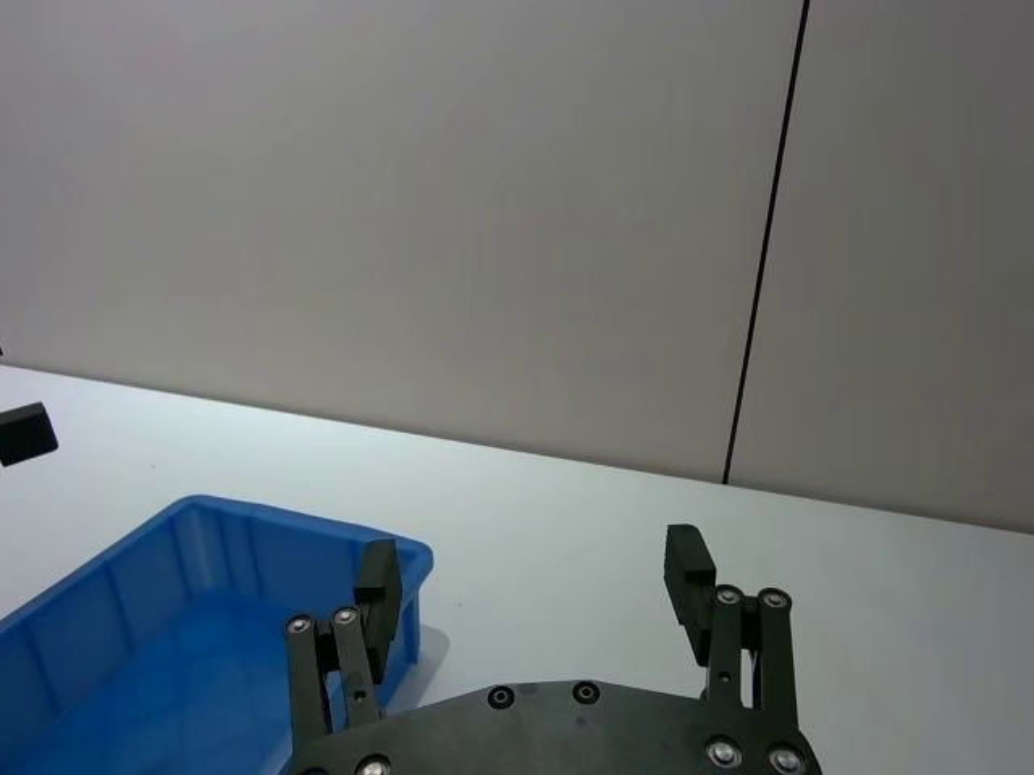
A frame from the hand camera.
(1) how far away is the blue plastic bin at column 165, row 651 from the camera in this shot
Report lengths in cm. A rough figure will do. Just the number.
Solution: 38
